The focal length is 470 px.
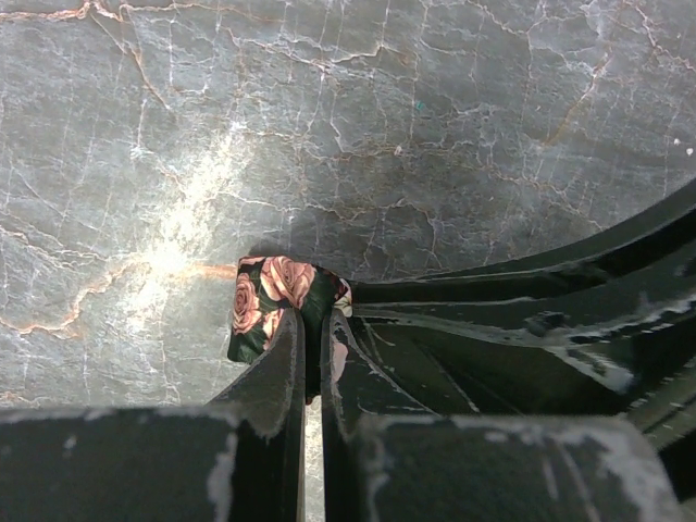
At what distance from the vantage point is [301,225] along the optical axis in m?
0.19

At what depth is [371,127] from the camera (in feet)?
0.60

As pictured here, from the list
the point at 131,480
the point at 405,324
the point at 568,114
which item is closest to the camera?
the point at 131,480

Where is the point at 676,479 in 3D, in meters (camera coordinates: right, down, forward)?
(0.068, 0.046, 0.101)

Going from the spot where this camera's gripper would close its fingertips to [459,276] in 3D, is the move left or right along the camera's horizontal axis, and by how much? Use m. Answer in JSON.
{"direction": "right", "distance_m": 0.047}

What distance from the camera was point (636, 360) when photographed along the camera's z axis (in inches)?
3.95

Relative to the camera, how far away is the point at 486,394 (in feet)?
0.45

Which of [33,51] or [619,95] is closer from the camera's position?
[33,51]

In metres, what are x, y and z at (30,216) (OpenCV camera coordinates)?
(-0.122, -0.017, 0.173)

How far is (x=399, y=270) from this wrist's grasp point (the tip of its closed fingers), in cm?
5.7

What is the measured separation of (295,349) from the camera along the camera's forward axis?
107mm

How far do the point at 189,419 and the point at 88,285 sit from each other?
174 mm

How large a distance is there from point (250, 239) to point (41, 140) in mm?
86

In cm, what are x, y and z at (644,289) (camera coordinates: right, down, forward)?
(5.9, 0.6, 9.6)

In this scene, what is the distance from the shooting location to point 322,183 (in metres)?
0.18

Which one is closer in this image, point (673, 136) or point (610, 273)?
point (610, 273)

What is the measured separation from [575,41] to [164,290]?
0.19m

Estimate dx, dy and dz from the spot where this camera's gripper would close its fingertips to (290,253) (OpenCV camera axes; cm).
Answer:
(-1.3, -2.2, 3.9)

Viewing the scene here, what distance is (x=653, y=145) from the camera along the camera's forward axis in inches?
7.78

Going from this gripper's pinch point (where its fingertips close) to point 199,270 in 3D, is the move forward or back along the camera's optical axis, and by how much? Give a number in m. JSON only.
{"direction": "forward", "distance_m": 0.036}

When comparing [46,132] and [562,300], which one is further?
[46,132]

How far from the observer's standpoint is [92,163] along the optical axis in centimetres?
17.2

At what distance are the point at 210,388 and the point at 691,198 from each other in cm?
17.4

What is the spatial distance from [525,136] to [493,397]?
0.11 meters

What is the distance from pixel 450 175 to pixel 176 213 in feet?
0.36

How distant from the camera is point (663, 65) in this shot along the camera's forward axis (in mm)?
192

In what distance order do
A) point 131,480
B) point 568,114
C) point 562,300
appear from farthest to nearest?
point 568,114 > point 562,300 > point 131,480
